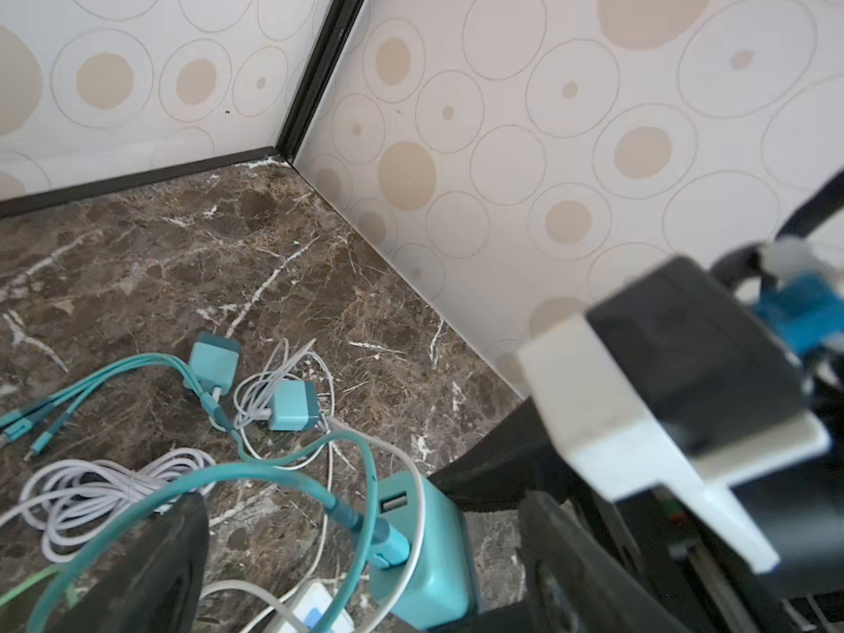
Q1. Which way is the teal plug @ x=440, y=594, left or right of the gripper jaws?
A. left
B. right
A1. B

Q2. How far would my fingertips travel in a straight line to get to the white power strip @ x=308, y=604?
A. 9.8 inches
B. 6.7 inches
A2. A

Q3. camera view, up or down, to get the fingers pointed at the teal plug @ x=440, y=594
A. up
B. down
A3. B

